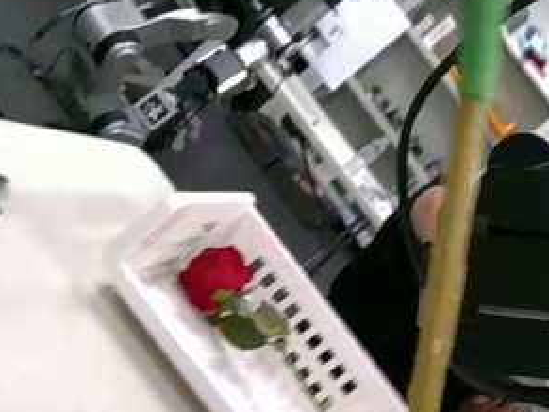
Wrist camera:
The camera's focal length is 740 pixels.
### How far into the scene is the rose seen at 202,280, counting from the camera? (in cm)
84.9 cm

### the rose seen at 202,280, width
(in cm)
5.2 cm

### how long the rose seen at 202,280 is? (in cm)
8.1 cm

